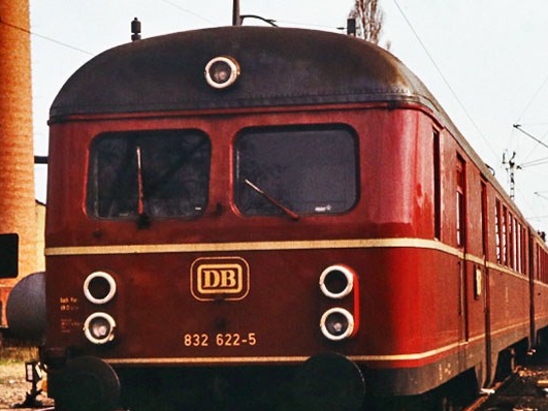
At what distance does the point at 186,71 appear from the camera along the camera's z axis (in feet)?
24.9

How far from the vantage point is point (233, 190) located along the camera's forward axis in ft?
24.2

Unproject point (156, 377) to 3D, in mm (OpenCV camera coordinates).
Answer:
(-757, 1106, 7433)

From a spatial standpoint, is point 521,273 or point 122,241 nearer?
point 122,241

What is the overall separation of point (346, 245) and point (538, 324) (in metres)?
14.7

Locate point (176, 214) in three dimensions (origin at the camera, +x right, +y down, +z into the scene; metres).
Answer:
(-0.62, 0.06, 7.46)

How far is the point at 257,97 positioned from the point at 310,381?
6.09ft

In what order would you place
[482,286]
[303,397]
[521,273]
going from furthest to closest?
[521,273]
[482,286]
[303,397]

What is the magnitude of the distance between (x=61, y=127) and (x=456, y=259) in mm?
3304

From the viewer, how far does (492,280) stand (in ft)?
40.6

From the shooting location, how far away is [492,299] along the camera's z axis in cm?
1225

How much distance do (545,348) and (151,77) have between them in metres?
23.6

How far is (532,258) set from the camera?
64.0 feet

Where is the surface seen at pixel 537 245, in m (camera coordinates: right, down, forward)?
(5.02, 0.75, 21.82)

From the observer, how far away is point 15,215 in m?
34.3

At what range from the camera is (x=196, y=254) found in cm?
732

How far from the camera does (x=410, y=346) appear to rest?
23.4ft

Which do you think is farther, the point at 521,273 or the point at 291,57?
the point at 521,273

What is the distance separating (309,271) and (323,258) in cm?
12

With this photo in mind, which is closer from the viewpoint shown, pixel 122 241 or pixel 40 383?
pixel 122 241

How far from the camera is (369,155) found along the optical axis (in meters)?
7.19

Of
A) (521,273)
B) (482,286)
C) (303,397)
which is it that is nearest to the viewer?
(303,397)

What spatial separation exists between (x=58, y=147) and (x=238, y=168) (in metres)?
1.24
